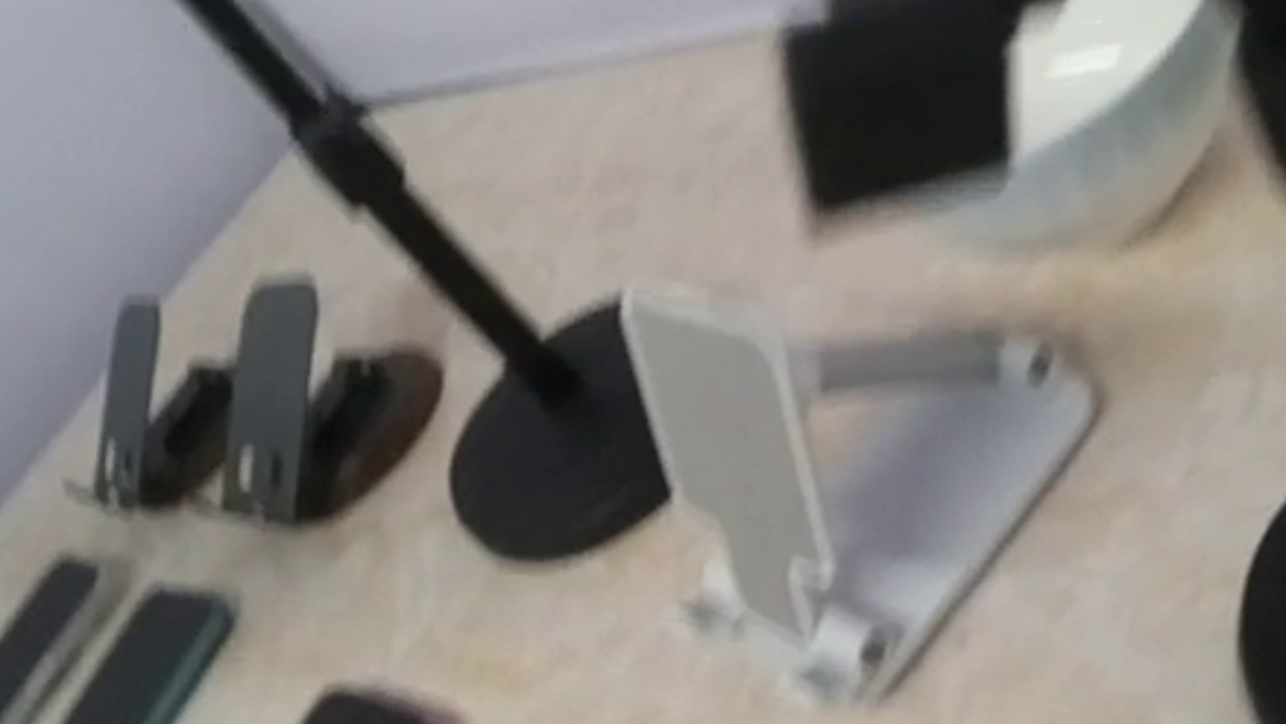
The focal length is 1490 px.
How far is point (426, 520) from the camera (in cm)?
53.3
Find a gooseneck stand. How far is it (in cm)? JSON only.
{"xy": [558, 473], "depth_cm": 47.1}
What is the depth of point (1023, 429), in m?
0.40
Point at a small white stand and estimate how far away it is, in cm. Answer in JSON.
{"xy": [856, 523], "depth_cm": 41.5}
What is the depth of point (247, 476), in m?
0.59
